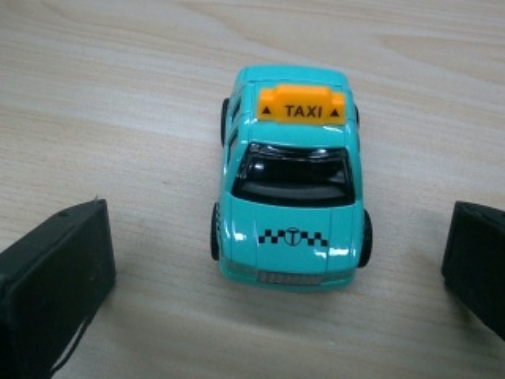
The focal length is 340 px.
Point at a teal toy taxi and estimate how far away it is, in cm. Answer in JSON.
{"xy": [291, 223], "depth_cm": 7.0}
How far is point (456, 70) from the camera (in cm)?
13.6
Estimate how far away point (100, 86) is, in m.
0.132
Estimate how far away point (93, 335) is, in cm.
9.1
